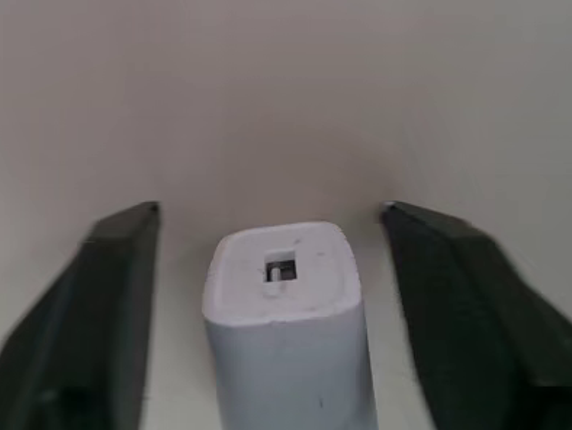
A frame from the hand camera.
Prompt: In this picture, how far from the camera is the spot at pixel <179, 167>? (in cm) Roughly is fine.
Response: 11 cm

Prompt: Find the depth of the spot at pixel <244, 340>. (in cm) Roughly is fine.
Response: 8 cm

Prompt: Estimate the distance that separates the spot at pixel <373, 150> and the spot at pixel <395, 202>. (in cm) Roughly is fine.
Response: 1 cm

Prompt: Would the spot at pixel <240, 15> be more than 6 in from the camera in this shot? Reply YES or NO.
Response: NO

